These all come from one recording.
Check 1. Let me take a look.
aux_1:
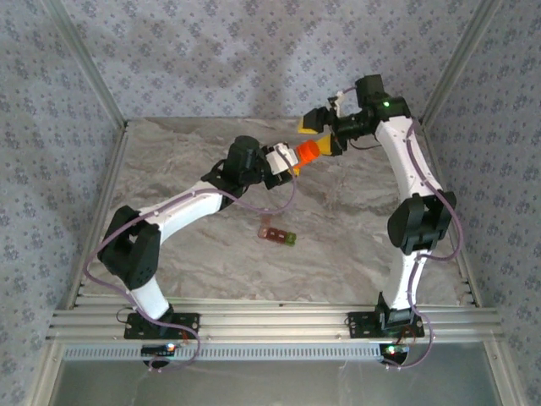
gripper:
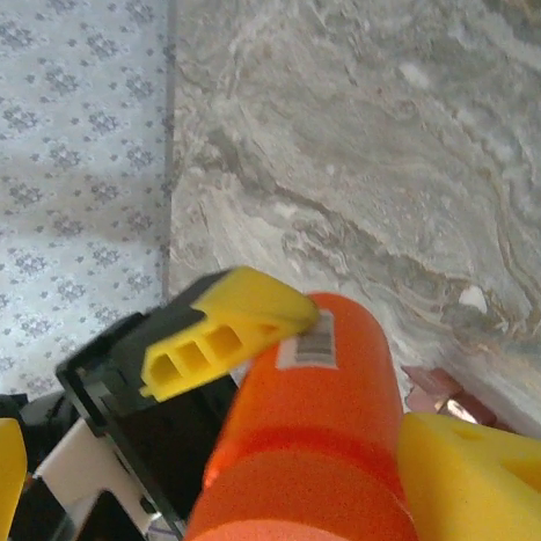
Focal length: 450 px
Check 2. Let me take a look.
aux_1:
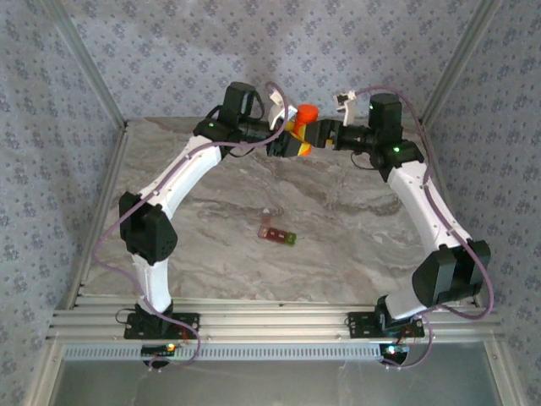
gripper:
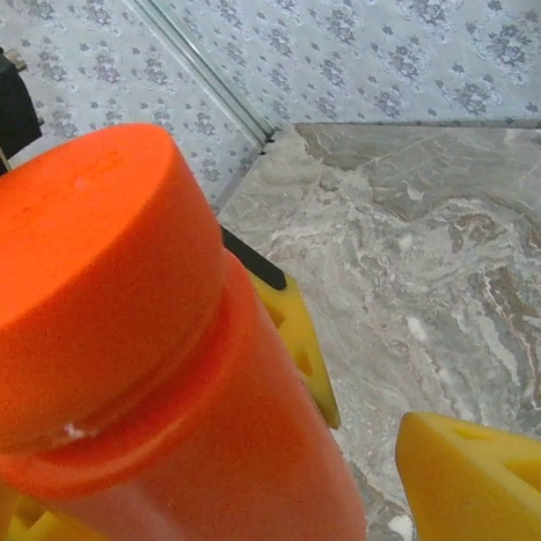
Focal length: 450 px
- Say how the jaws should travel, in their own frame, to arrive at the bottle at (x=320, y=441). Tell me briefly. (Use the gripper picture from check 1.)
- You'd move 2.3 cm right, 0.1 cm down and 0.0 cm forward.
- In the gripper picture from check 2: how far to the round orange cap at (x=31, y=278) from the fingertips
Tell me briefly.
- 6.2 cm away.
